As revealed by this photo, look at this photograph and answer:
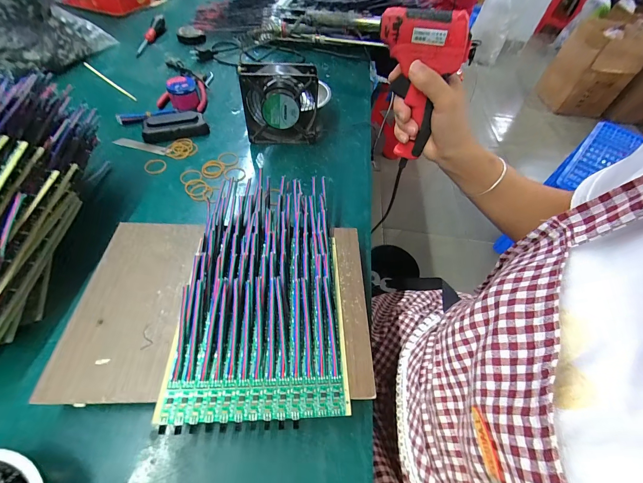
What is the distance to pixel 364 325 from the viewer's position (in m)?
0.307

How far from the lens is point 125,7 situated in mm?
761

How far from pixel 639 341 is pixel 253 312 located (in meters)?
0.284

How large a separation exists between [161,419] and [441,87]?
409mm

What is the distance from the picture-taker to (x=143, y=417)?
27.6 cm

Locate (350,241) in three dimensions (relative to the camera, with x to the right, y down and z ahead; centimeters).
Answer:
(3.7, 0.0, 37.6)

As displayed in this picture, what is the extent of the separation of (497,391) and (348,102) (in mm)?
586

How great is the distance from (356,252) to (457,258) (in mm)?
1206

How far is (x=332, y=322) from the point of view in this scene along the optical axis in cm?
30.3

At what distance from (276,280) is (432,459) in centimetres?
23.9

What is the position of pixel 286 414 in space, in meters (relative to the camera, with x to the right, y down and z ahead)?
(-0.030, 0.150, 0.254)

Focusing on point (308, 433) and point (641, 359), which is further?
point (308, 433)

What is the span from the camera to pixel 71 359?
27.2 centimetres

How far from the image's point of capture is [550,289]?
19.3 cm

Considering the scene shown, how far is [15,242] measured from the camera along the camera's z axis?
29.5 cm

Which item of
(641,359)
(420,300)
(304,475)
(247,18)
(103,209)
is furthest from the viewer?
(247,18)

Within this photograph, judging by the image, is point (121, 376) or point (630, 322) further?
point (121, 376)

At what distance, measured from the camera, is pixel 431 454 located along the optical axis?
298 millimetres

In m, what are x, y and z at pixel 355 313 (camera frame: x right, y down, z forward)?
(0.037, 0.077, 0.315)

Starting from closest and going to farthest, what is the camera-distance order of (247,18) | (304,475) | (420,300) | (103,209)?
(304,475)
(103,209)
(420,300)
(247,18)

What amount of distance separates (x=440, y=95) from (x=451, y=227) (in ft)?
3.914

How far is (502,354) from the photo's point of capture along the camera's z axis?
20.1 cm
